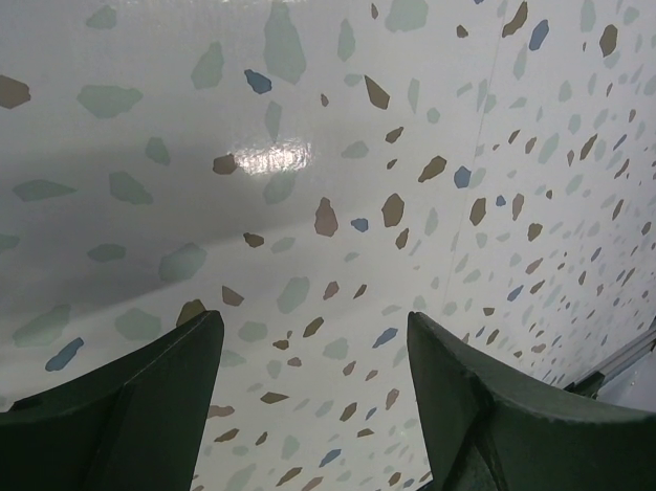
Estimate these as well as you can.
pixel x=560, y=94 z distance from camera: 24 cm
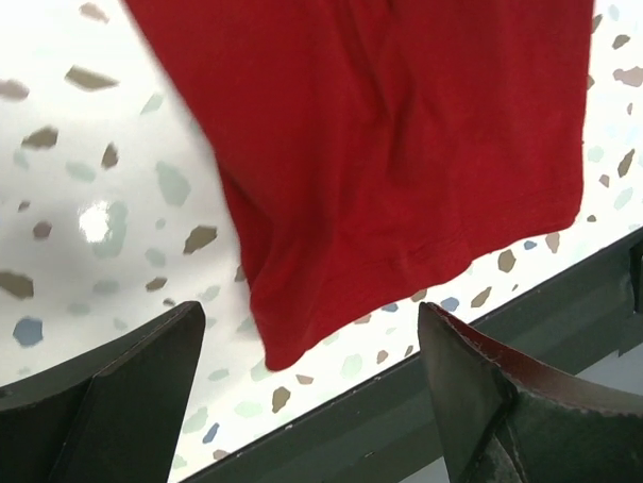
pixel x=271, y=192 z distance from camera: 19 cm
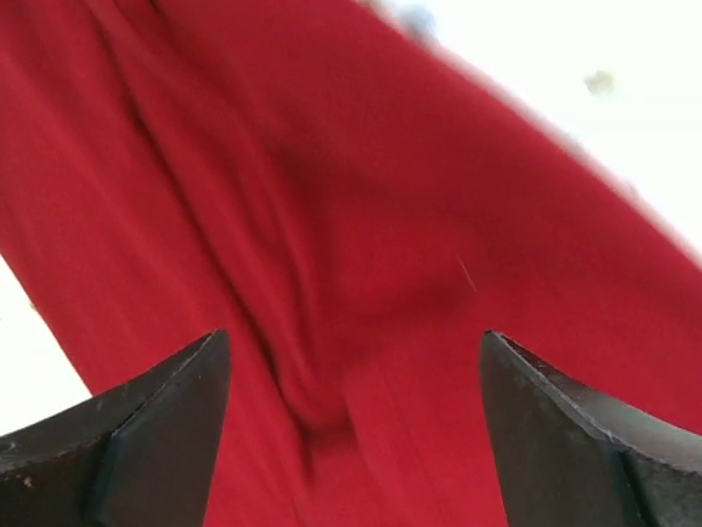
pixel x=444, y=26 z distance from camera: 21 cm
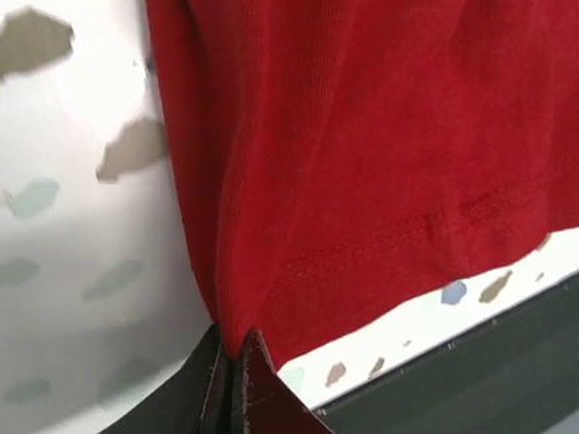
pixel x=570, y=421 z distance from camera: 32 cm
